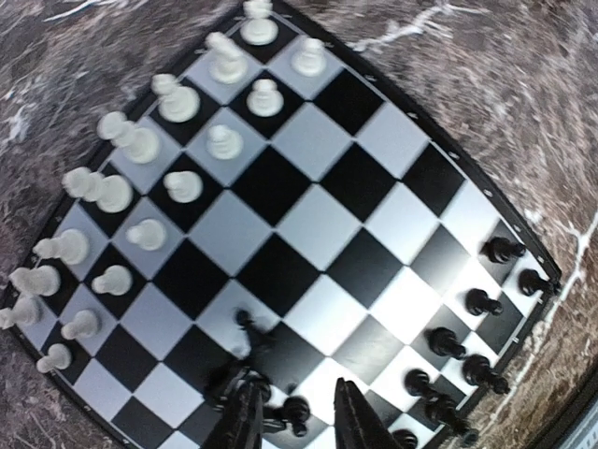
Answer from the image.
(1) How far into the scene is the spot at (153,91), counting from the camera?
A. 159 mm B. 346 mm
Solution: A.
(2) Give the depth of the spot at (182,35) relative to the camera.
A. 116 mm B. 76 mm C. 177 mm
Solution: C.
(3) Tell me the distance from the viewpoint to the spot at (339,262).
A. 433 mm B. 712 mm C. 160 mm D. 263 mm
Solution: C.
(4) At what distance from the camera does the spot at (52,428) appear?
A. 163 mm B. 296 mm C. 537 mm
Solution: A.
(5) Distance of the spot at (192,338) from camera < 74 mm?
A. Yes B. No
Solution: B.
(6) How far from the camera would you say the spot at (311,84) is?
A. 84 mm B. 163 mm C. 44 mm
Solution: B.
(7) How much distance separates the camera from the spot at (268,340)?
A. 413 mm B. 251 mm C. 153 mm
Solution: C.
(8) How distant is the spot at (311,84) from the spot at (52,428)?
A. 210 mm B. 103 mm C. 301 mm D. 147 mm
Solution: C.
